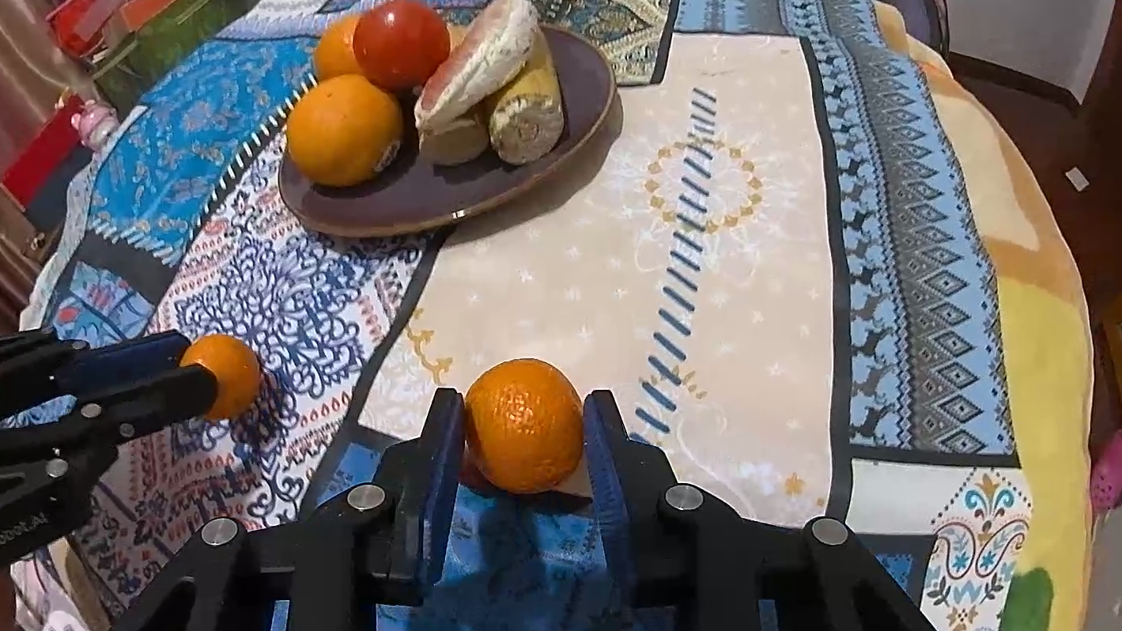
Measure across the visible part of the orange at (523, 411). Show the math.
Physical size: about 3.7 cm
Opposite edges: (522, 359), (526, 492)
Apparent size = sqrt((526 - 522)^2 + (492 - 359)^2) = 133 px
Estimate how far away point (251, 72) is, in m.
0.367
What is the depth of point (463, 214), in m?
0.199
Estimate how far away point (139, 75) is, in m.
1.071
